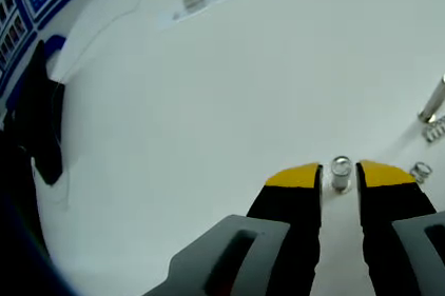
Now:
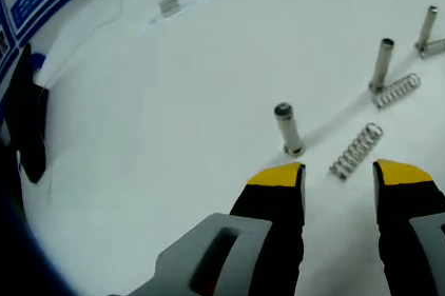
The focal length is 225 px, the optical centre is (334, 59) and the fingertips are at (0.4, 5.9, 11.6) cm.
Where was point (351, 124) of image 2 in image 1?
[400, 160]
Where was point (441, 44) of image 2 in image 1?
out of view
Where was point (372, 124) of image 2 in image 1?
[421, 164]
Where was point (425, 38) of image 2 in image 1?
out of view
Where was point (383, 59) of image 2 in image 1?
[440, 95]
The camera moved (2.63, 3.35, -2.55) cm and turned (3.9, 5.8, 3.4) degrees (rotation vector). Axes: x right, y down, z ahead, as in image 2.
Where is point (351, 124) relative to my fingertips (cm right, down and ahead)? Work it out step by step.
In image 1: (400, 160)
Lens distortion: too large to triangulate
Depth by eye ≈ 18.6 cm
Right of the camera ≈ 1.5 cm
Down from the camera ≈ 5.6 cm
From the fingertips = (right, down, depth) − fingertips = (1.5, 5.6, 18.6) − (0.4, 5.9, 11.6) = (1.1, -0.3, 7.0) cm
Between the fingers? no
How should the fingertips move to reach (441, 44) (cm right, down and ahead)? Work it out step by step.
In image 1: out of view, so can't triangulate
Depth by eye ≈ 25.8 cm
Right of the camera ≈ 13.4 cm
Down from the camera ≈ -1.8 cm
From the fingertips = (right, down, depth) − fingertips = (13.4, -1.8, 25.8) − (0.4, 5.9, 11.6) = (13.0, -7.7, 14.2) cm
Between the fingers? no
